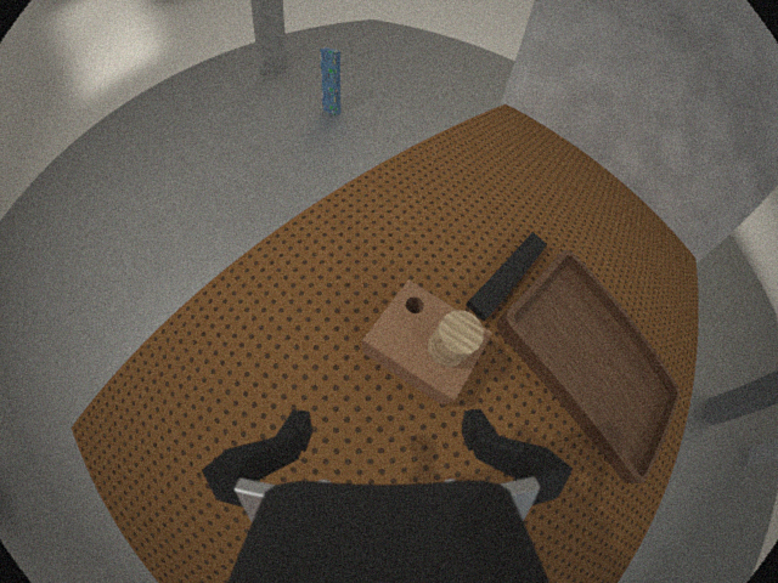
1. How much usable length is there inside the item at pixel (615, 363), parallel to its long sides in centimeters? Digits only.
23.1
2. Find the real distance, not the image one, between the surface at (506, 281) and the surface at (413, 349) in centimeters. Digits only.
12.7
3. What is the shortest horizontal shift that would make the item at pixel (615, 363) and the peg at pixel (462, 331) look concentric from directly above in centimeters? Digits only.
18.7
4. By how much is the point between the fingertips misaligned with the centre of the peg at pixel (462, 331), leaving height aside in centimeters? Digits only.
7.4
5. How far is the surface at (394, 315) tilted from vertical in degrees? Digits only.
90
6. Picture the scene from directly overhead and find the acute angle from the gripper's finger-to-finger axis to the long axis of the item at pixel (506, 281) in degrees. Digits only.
43
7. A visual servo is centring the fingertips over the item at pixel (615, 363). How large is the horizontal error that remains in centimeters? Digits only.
23.7
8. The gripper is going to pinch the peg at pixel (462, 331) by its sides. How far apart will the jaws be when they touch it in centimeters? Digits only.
2.9
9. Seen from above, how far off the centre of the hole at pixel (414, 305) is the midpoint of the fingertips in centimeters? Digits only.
9.3
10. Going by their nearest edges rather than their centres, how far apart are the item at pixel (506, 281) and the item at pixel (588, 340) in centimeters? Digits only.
0.9
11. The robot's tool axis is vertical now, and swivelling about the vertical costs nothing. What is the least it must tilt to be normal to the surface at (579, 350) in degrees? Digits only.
0
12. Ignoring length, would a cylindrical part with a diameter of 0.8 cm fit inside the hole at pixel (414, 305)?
yes
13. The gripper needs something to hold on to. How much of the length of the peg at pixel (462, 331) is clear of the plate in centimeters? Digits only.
3.4
